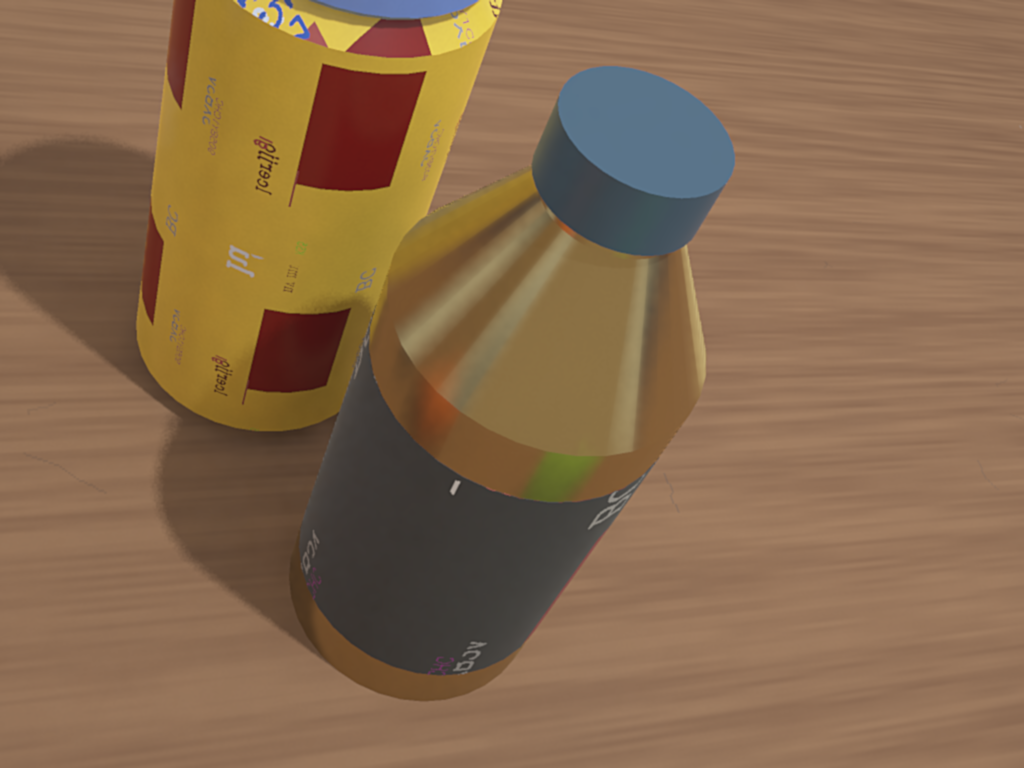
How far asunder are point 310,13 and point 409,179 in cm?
4.6

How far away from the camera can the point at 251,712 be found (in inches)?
10.65

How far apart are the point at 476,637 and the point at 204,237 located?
10.4 centimetres

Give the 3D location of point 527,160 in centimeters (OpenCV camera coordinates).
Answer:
(0.5, -7.7, 41.6)

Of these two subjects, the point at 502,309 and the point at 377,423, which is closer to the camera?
the point at 502,309

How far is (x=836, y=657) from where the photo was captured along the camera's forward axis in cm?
33.0

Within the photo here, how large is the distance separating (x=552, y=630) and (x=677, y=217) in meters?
0.150

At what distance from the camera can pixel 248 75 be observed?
22.6cm

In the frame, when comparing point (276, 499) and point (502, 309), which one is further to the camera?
point (276, 499)

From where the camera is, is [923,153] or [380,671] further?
[923,153]

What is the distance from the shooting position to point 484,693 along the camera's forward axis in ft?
0.954

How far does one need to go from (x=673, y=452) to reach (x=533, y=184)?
17.1 cm

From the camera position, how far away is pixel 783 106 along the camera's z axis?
0.486 metres

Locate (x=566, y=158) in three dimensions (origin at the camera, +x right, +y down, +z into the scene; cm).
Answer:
(0.8, -3.4, 18.5)

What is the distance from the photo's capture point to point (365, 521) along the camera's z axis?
242mm

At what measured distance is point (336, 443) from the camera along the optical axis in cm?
24.9

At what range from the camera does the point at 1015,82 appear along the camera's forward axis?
0.559m
